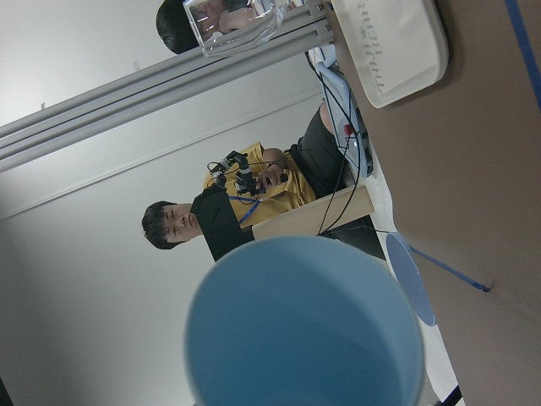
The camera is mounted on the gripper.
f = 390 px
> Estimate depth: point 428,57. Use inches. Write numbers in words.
fourteen inches
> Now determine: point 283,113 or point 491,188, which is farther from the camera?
point 283,113
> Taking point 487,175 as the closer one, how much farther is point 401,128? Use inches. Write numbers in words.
six inches
